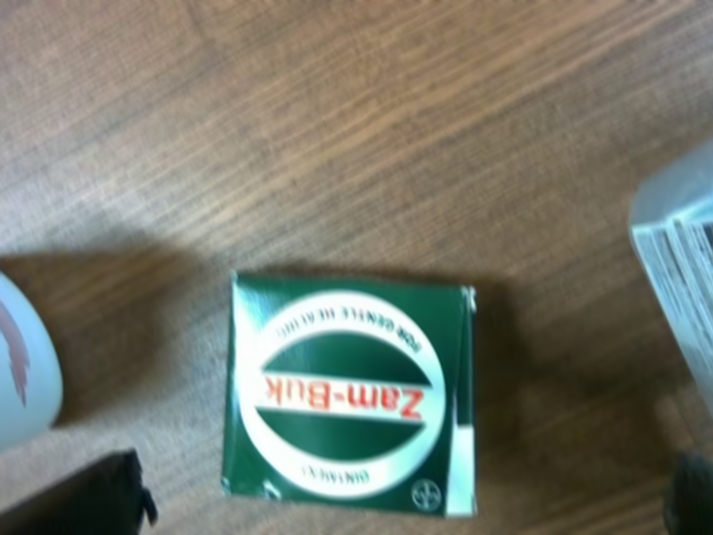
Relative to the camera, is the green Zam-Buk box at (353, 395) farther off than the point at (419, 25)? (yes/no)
No.
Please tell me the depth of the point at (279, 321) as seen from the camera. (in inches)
Its depth is about 6.1 inches.
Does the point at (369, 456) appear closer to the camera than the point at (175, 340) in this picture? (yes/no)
Yes.
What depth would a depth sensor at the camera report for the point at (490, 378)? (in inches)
About 6.7 inches from the camera.
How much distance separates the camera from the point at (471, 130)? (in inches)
Depth: 6.8 inches.
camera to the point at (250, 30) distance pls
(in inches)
The camera is 7.3 inches from the point at (250, 30).
